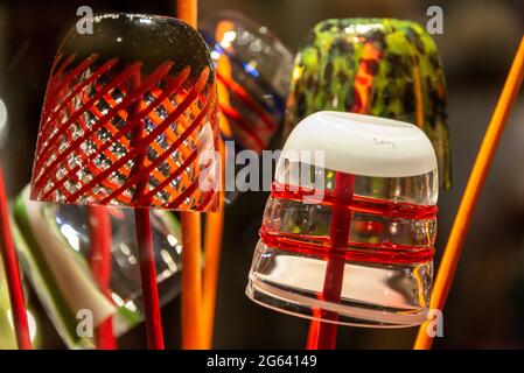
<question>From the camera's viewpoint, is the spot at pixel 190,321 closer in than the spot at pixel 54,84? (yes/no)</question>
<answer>No</answer>
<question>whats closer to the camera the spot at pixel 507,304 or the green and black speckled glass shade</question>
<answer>The green and black speckled glass shade</answer>
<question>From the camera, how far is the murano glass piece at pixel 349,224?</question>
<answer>59 cm</answer>
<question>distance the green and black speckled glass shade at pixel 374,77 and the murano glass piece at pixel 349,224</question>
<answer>12 cm</answer>
